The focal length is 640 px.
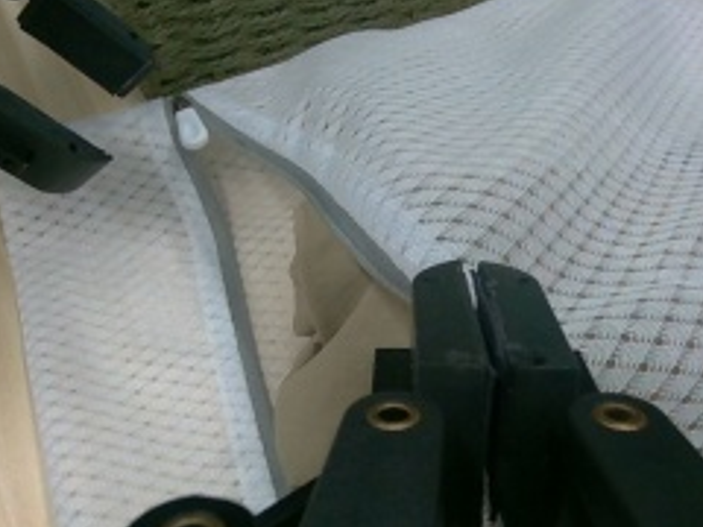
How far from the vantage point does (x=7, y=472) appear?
0.713ft

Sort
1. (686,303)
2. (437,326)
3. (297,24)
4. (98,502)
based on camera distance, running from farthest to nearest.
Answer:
(297,24), (98,502), (686,303), (437,326)

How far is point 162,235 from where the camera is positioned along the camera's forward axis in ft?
0.86

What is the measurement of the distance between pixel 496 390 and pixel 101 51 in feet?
0.67

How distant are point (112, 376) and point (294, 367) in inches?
2.50

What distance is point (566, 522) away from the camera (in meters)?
0.07

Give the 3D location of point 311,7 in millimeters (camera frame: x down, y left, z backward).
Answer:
(-118, 17, -299)

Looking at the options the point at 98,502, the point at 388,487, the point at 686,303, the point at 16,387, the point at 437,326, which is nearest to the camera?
the point at 388,487

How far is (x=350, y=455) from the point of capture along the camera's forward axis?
0.213ft

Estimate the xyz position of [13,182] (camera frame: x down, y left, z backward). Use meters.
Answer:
(-0.033, 0.136, -0.273)

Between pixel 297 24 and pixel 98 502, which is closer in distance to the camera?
pixel 98 502

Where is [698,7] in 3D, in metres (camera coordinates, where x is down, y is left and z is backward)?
(-0.148, -0.200, -0.350)

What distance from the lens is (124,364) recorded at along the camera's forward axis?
0.24m

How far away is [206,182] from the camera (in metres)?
0.28

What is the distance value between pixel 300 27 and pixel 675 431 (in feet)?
0.92

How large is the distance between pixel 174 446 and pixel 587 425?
0.593ft

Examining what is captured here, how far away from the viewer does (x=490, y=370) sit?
0.257 ft

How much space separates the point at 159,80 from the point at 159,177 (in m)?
0.05

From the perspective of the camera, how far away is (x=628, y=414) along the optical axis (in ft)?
0.23

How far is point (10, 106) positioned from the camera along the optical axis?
0.18 metres

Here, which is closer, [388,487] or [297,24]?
[388,487]

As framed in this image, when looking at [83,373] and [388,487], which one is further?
[83,373]

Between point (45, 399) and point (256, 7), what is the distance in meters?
0.18
